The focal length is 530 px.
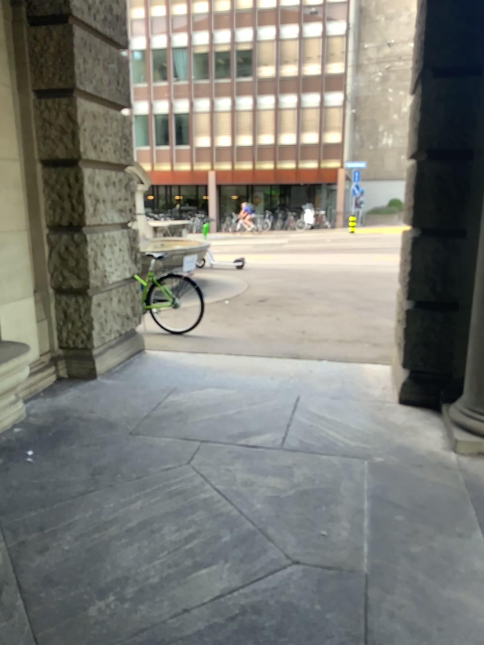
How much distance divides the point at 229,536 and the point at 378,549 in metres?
0.64

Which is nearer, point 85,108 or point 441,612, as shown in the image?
point 441,612

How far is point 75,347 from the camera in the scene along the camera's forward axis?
4.52 meters

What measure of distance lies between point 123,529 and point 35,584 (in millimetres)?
445

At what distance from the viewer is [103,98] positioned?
422cm

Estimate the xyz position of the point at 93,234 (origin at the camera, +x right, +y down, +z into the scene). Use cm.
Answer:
(-124, -68, 441)

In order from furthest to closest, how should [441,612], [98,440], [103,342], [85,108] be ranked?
[103,342] > [85,108] > [98,440] > [441,612]

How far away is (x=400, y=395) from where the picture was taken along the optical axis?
3.89 metres

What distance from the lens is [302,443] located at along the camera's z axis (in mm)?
3246

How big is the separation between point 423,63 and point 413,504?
282cm

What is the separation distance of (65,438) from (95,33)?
3.04 meters

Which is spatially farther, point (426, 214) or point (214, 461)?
point (426, 214)

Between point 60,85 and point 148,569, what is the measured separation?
11.7 ft

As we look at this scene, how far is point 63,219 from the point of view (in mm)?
4270

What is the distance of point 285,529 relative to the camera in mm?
2391

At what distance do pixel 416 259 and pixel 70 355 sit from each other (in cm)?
290

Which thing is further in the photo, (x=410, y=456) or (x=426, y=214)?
(x=426, y=214)

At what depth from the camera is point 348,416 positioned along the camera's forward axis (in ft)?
12.0

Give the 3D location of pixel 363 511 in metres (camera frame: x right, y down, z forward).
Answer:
(0.58, 0.94, 2.52)

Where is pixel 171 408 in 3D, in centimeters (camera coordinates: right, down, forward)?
(-50, 67, 380)

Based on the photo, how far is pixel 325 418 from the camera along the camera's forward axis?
3.62 meters

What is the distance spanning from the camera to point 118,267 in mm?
4777

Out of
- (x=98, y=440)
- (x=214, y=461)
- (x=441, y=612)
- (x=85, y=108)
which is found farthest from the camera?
(x=85, y=108)
